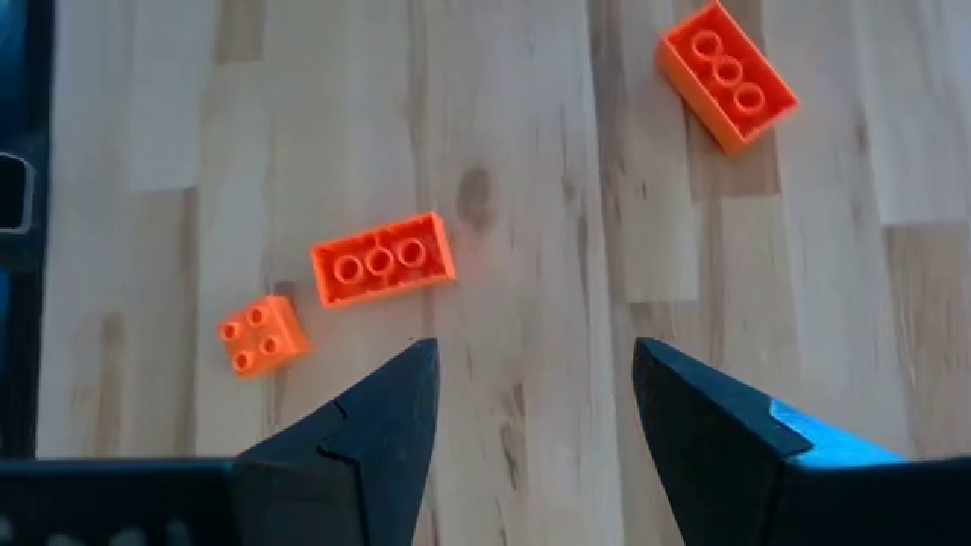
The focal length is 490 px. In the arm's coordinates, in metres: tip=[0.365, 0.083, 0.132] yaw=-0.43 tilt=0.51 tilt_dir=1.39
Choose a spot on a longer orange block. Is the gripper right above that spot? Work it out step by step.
Longer orange block: pixel (736, 93)
Going straight down, the gripper lands at: (554, 348)
Error right in the image ≈ 0.085 m
Error up in the image ≈ 0.118 m
Image right, in the arm's axes = (cos(yaw), sin(yaw)) = (cos(-0.43), sin(-0.43)) = (0.909, -0.417)
Image up, in the arm's axes = (-sin(yaw), cos(yaw)) = (0.417, 0.909)
Move = error right × image right + error up × image up = 0.085 × (0.909, -0.417) + 0.118 × (0.417, 0.909) = (0.126, 0.072) m
Target = tip + move = (0.365, 0.083) + (0.126, 0.072) = (0.491, 0.155) m
Distance to move = √(0.126² + 0.072²) = 0.145 m
Lined up (within 0.02 m)? 0.145 ≥ 0.02, so no
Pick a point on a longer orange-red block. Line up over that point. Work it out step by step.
Longer orange-red block: pixel (389, 260)
Going straight down, the gripper lands at: (554, 348)
Error right in the image ≈ -0.081 m
Error up in the image ≈ 0.043 m
Image right, in the arm's axes = (cos(yaw), sin(yaw)) = (cos(-0.43), sin(-0.43)) = (0.909, -0.417)
Image up, in the arm's axes = (-sin(yaw), cos(yaw)) = (0.417, 0.909)
Move = error right × image right + error up × image up = -0.081 × (0.909, -0.417) + 0.043 × (0.417, 0.909) = (-0.056, 0.073) m
Target = tip + move = (0.365, 0.083) + (-0.056, 0.073) = (0.309, 0.156) m
Distance to move = √((-0.056)² + 0.073²) = 0.092 m
Already lined up (within 0.02 m)? 0.092 ≥ 0.02, so no
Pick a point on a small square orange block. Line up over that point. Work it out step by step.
Small square orange block: pixel (261, 334)
Going straight down, the gripper lands at: (554, 348)
Error right in the image ≈ -0.143 m
Error up in the image ≈ 0.006 m
Image right, in the arm's axes = (cos(yaw), sin(yaw)) = (cos(-0.43), sin(-0.43)) = (0.909, -0.417)
Image up, in the arm's axes = (-sin(yaw), cos(yaw)) = (0.417, 0.909)
Move = error right × image right + error up × image up = -0.143 × (0.909, -0.417) + 0.006 × (0.417, 0.909) = (-0.127, 0.065) m
Target = tip + move = (0.365, 0.083) + (-0.127, 0.065) = (0.238, 0.148) m
Distance to move = √((-0.127)² + 0.065²) = 0.143 m
Already lined up (within 0.02 m)? 0.143 ≥ 0.02, so no
